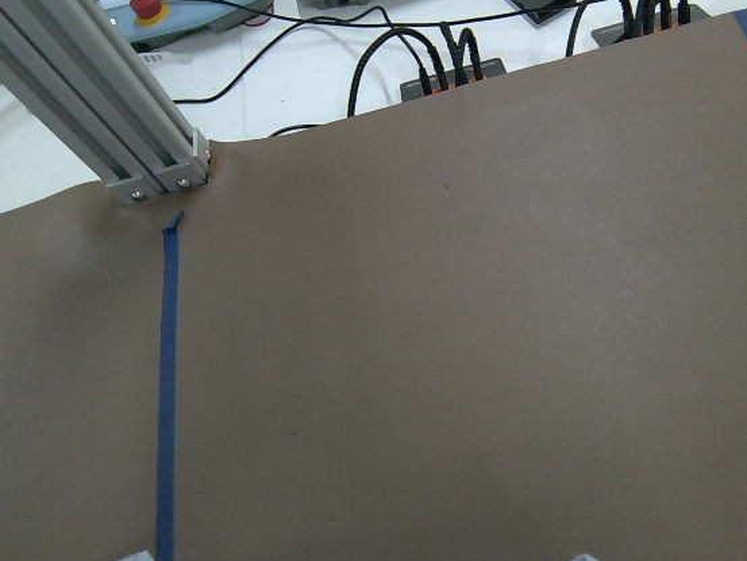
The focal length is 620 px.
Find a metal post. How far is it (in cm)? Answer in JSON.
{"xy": [68, 65], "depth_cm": 33.0}
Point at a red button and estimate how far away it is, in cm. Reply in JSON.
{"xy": [145, 3], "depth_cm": 63.1}
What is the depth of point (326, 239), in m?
0.391
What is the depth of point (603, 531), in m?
0.289
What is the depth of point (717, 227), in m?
0.348
